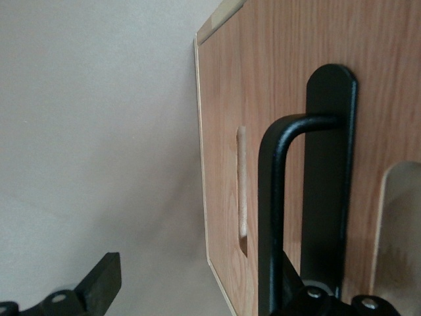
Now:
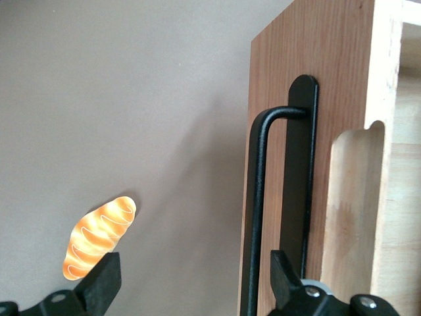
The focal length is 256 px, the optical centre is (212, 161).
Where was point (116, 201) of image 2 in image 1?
out of view
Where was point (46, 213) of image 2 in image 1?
out of view
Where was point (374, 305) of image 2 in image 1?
on the gripper
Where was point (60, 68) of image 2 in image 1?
out of view
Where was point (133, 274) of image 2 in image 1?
out of view
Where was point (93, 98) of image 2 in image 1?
out of view
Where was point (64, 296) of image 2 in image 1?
on the gripper
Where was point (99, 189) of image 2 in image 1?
out of view
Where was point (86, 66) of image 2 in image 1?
out of view
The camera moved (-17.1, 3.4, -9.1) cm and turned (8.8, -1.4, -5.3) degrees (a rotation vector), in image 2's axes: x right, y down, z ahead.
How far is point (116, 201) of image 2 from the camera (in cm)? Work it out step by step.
Match in image 1: out of view, so can't triangulate
Estimated depth: about 37.5 cm
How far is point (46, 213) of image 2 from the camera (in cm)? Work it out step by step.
Match in image 1: out of view, so can't triangulate
Estimated depth: about 36.7 cm
